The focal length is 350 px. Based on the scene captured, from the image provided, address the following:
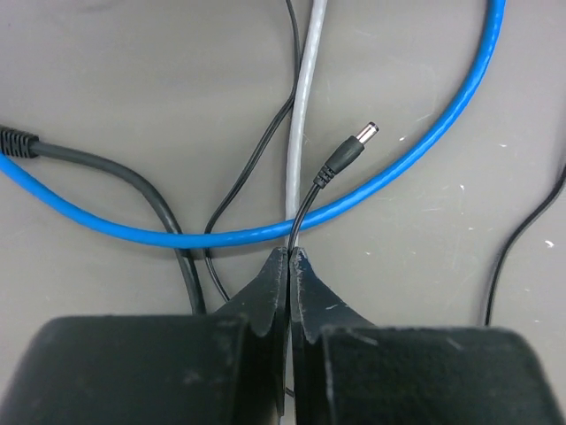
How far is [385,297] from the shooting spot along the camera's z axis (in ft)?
0.511

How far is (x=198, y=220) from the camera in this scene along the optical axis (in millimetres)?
162

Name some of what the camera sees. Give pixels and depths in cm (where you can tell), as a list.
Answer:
- plug (354,150): 14.3 cm
- grey cable (305,88)
- thick black cable (133,177)
- blue cable (423,148)

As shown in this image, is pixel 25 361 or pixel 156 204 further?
pixel 156 204

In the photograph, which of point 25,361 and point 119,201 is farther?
point 119,201

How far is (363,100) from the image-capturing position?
0.160 meters

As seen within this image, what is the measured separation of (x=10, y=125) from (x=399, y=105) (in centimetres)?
19.0

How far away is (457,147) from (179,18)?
0.146m

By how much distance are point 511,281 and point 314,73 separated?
13.0cm

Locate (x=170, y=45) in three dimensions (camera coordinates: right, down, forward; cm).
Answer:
(-5.7, -8.1, 16.7)

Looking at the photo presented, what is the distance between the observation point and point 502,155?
15.5 centimetres

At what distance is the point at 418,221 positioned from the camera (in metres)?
0.156

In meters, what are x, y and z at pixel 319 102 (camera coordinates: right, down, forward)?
(0.015, -0.052, 0.161)

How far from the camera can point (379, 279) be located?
0.156 m

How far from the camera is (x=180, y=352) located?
3.2 cm

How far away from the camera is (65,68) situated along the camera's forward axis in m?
0.169

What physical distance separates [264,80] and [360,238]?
8.7cm

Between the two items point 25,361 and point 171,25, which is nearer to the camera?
point 25,361
